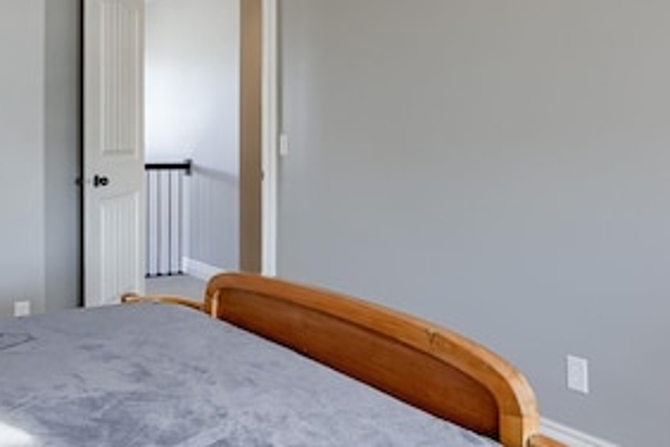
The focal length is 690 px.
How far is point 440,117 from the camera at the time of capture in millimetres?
3019

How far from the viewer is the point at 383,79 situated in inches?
127

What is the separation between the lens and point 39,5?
113 inches

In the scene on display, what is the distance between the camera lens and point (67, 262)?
325 cm

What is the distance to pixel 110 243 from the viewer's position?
11.3 ft

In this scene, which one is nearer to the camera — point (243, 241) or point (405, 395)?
point (405, 395)

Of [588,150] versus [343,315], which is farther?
[588,150]

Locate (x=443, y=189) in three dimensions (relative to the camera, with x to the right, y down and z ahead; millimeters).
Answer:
(419, -154, 3038)

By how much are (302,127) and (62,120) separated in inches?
49.4

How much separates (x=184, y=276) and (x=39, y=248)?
2.72 metres

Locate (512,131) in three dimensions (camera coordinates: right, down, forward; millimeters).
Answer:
(635, -357, 2786)

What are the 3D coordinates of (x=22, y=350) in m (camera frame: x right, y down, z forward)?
(-0.65, 0.27, 1.35)

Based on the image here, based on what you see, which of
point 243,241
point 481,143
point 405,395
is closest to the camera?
point 405,395

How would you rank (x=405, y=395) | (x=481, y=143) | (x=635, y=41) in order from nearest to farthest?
(x=405, y=395) < (x=635, y=41) < (x=481, y=143)

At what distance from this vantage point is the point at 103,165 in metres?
3.31

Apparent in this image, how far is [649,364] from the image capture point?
2.51 meters

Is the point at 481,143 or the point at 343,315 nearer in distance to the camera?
the point at 343,315

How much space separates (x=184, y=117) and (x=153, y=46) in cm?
90

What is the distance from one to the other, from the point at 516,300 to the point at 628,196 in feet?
1.88

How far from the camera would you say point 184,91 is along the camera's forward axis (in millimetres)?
5832

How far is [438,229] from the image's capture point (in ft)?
10.1

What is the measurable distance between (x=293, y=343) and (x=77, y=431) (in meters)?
0.66

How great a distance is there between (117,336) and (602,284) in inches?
68.5
